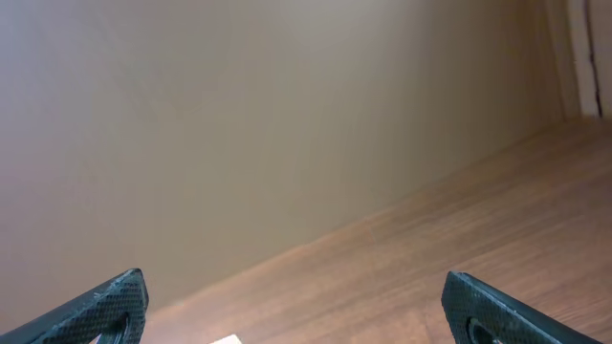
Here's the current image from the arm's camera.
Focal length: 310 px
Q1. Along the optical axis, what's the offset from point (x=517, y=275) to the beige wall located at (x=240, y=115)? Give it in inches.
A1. By about 8.7 in.

